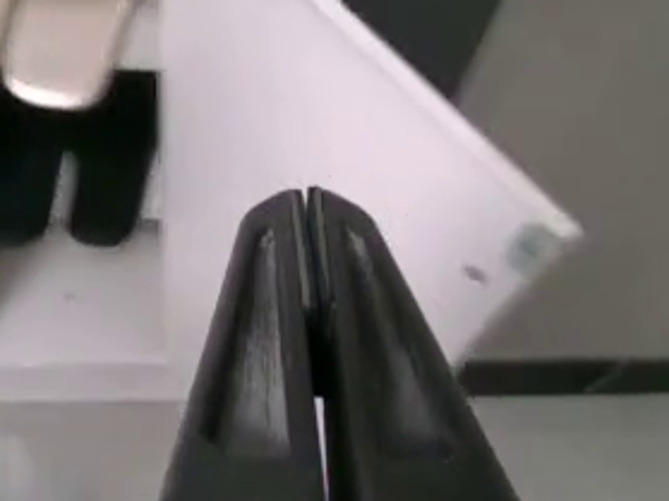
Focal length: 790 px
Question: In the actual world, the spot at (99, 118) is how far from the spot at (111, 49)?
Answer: My estimate is 18.0 centimeters.

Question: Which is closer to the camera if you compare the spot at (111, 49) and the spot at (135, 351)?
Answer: The spot at (111, 49), it seems.

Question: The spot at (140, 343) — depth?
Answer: Estimated at 94.5 centimeters.

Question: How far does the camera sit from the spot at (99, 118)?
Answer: Somewhere near 72.9 centimeters.

